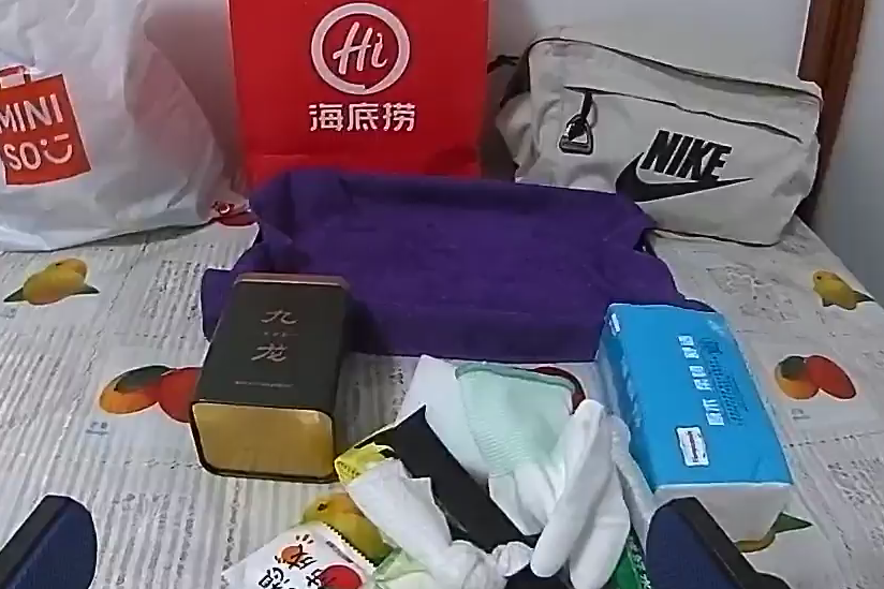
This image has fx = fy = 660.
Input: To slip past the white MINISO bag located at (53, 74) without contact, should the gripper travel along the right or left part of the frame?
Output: Right
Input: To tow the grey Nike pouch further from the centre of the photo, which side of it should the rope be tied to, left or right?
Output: Right
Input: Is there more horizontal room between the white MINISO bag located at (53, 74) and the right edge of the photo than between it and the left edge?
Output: Yes
